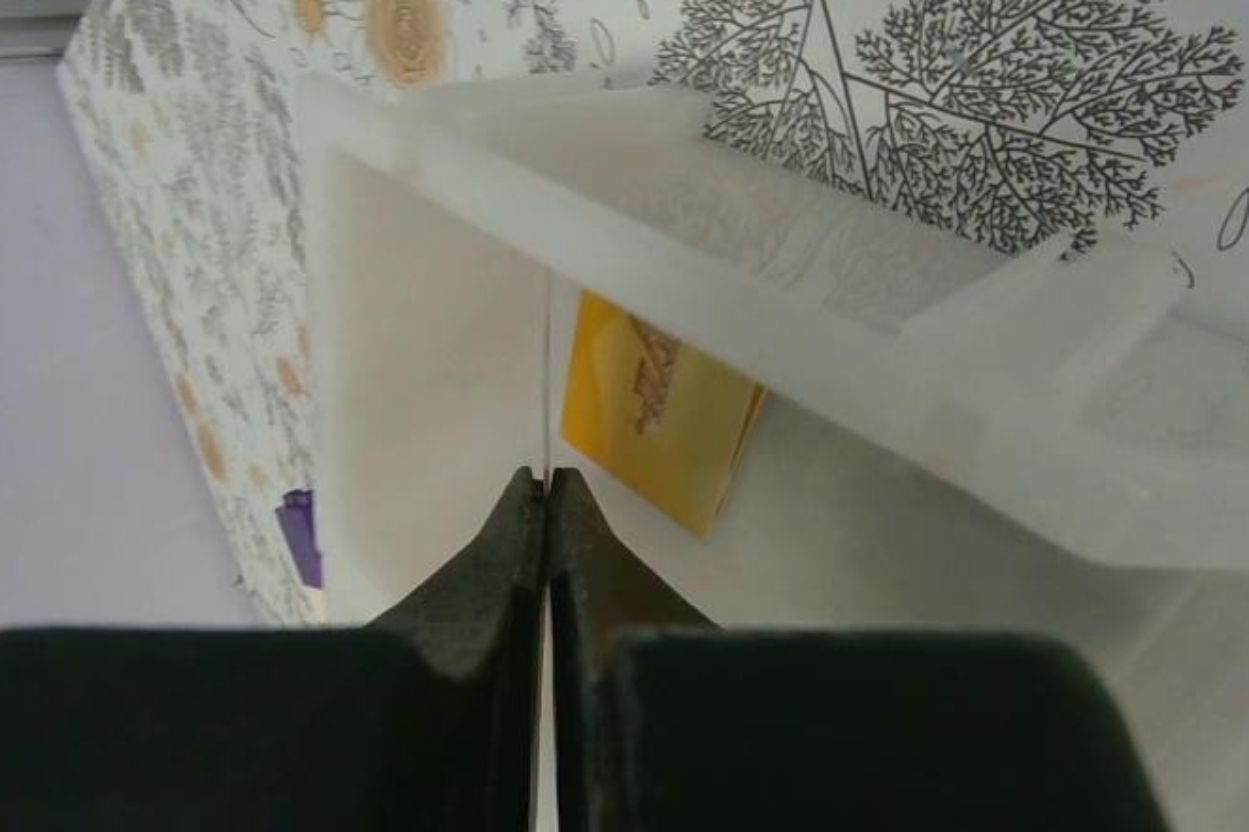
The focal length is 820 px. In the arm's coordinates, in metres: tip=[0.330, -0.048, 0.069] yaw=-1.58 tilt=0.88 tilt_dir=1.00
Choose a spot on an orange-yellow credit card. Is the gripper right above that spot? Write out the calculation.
Orange-yellow credit card: at (661, 406)
Where the gripper would land: (734, 391)
Gap right in the image ≈ -0.019 m
Gap up in the image ≈ -0.011 m
Image right, in the arm's axes = (cos(yaw), sin(yaw)) = (cos(-1.58), sin(-1.58)) = (-0.009, -1.000)
Image up, in the arm's axes = (-sin(yaw), cos(yaw)) = (1.000, -0.009)
Move = gap right * image right + gap up * image up = -0.019 * (-0.009, -1.000) + (-0.011) * (1.000, -0.009) = (-0.011, 0.019) m
Target = tip + move = (0.330, -0.048) + (-0.011, 0.019) = (0.319, -0.029) m
Length of the move = sqrt((-0.011)^2 + 0.019^2) = 0.022 m
Lined up (within 0.02 m)? 0.022 >= 0.02, so no
